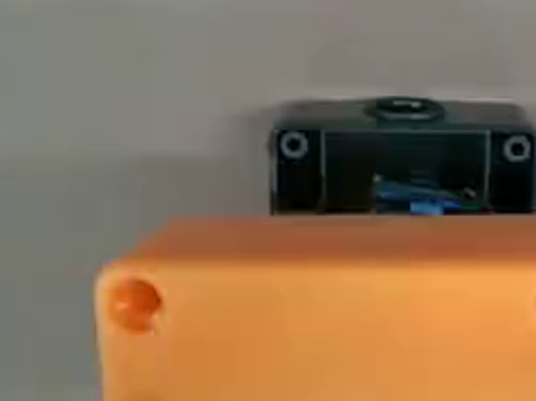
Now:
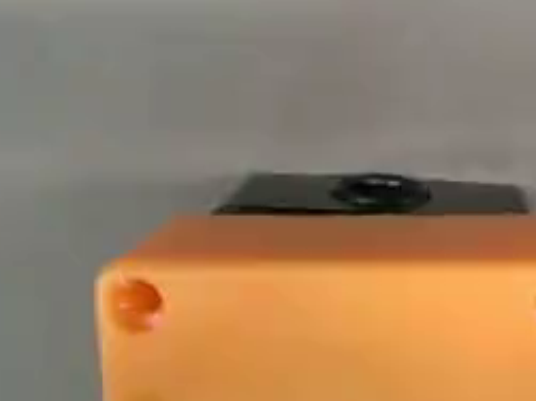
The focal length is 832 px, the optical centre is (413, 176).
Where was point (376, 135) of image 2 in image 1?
[399, 65]
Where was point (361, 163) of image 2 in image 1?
[387, 89]
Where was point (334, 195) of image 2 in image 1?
[366, 112]
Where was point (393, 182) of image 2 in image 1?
[416, 103]
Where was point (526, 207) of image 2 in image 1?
[524, 122]
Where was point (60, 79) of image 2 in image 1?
[132, 25]
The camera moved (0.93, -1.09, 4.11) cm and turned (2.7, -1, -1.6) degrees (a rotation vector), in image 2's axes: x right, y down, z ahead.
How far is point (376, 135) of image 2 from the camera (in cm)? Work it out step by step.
Same point in image 1: (399, 65)
Lens distortion: small
Corrected for the turn = (399, 65) rotated by (-2.7, 1, 1.6) degrees = (416, 105)
Disparity in x = 416 - 376 = 40 px
Pixels from centre = 416 - 413 = 3 px
Depth = (focal length * move right - pixels from centre * move ahead) / disparity = (832 * 0.93 - 3 * 4.11) / 40 = (773.76 - 12.33) / 40 = 761.43 / 40 = 19.0 cm
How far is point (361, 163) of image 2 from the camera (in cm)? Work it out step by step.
Same point in image 1: (387, 89)
Lens distortion: small
Corrected for the turn = (387, 89) rotated by (-2.7, 1, 1.6) degrees = (403, 128)
Disparity in x = 403 - 361 = 42 px
Pixels from centre = 403 - 413 = -10 px
Depth = (focal length * move right - pixels from centre * move ahead) / disparity = (832 * 0.93 - (-10) * 4.11) / 42 = (773.76 - (-41.1)) / 42 = 814.86 / 42 = 19.4 cm
